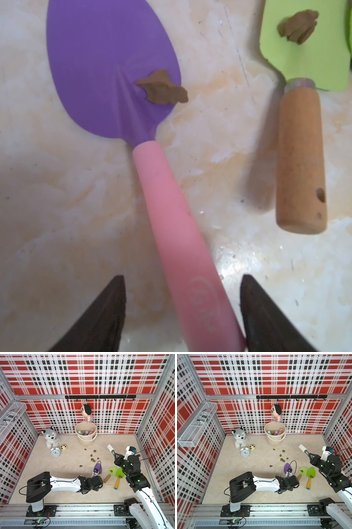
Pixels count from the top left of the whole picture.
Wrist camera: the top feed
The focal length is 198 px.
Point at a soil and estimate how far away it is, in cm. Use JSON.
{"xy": [161, 90], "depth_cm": 11.7}
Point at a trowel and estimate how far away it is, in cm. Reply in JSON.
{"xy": [150, 158], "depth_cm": 10.7}
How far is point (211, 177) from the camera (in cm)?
12.7
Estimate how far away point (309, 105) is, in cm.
11.6
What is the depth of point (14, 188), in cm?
11.1
